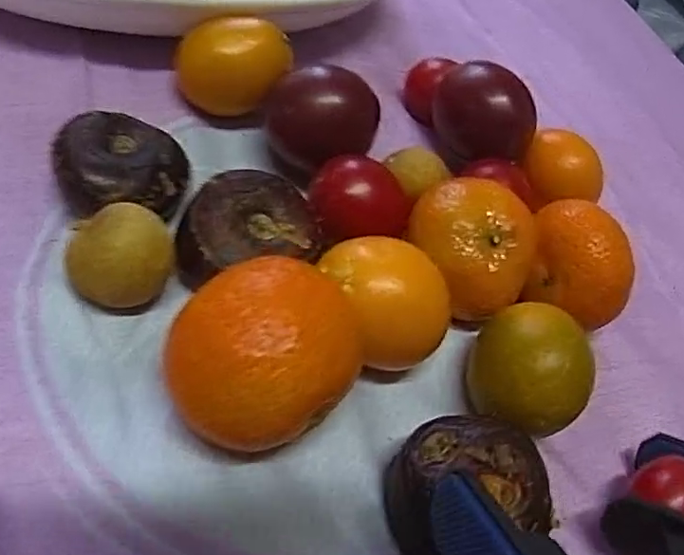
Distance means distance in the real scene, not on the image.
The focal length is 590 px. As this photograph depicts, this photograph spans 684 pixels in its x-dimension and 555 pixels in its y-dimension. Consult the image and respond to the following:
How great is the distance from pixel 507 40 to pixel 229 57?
0.729 feet

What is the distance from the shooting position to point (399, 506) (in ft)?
0.437

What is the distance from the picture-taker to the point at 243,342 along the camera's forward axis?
0.373ft

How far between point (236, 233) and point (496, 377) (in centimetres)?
8.0

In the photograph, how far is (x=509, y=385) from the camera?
0.496ft

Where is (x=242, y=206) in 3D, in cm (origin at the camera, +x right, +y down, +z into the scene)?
(-2.7, -2.0, 15.9)

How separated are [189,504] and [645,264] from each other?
0.224 meters

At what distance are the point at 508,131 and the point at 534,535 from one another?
15.6 centimetres

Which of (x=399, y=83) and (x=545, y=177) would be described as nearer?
(x=545, y=177)

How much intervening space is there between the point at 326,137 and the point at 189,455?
0.348ft

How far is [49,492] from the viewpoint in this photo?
114mm

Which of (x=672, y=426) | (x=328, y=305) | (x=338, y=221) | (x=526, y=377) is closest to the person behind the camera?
(x=328, y=305)

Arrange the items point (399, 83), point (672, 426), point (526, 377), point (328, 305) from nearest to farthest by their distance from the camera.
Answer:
point (328, 305)
point (526, 377)
point (672, 426)
point (399, 83)

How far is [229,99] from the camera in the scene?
19.0 cm

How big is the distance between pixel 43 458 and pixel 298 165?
0.393ft

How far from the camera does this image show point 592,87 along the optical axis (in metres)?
0.339

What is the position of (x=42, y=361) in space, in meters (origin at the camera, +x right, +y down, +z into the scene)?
(-0.075, 0.021, 0.132)

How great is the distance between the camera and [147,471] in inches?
4.95

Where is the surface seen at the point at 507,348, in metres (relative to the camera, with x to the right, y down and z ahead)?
(0.046, 0.018, 0.154)

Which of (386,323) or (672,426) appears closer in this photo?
(386,323)

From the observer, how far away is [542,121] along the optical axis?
28.9cm

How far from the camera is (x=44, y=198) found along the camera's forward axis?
161mm

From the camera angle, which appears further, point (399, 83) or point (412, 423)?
point (399, 83)
